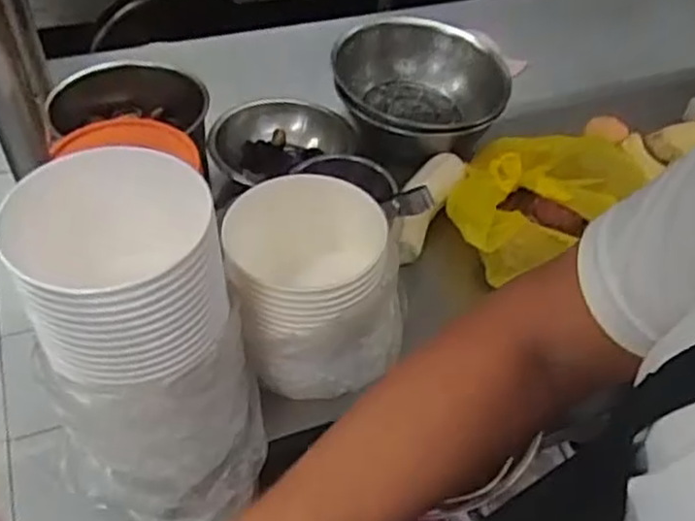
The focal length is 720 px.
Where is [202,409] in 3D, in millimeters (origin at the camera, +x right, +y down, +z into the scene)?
(-113, 116, 562)

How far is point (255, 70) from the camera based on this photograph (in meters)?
1.205

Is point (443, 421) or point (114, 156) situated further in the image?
point (114, 156)

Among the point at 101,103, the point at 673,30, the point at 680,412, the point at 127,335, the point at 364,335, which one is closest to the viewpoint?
the point at 680,412

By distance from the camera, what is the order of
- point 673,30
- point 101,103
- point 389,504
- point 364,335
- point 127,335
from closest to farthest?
point 389,504 → point 127,335 → point 364,335 → point 101,103 → point 673,30

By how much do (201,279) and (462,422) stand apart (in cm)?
21.7

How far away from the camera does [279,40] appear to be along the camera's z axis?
115.5 cm

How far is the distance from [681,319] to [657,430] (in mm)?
54

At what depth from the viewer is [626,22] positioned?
1.392 m

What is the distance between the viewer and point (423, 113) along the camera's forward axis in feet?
3.292

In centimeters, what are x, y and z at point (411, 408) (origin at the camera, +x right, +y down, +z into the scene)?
(3.6, 8.4, 40.7)

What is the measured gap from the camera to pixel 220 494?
609 mm

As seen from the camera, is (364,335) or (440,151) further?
(440,151)

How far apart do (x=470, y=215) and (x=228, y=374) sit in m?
0.347

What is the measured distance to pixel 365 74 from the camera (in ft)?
3.265

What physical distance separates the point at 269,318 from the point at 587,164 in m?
0.459

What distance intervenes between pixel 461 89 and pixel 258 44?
1.216 feet

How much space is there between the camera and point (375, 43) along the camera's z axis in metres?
0.981

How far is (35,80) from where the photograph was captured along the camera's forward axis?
2.918 ft

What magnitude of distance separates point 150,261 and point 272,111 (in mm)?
369

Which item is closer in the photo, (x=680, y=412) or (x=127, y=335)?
(x=680, y=412)

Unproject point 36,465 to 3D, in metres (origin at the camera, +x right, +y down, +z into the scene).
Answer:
(-0.590, 0.389, 1.380)

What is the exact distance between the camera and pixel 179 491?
2.003ft
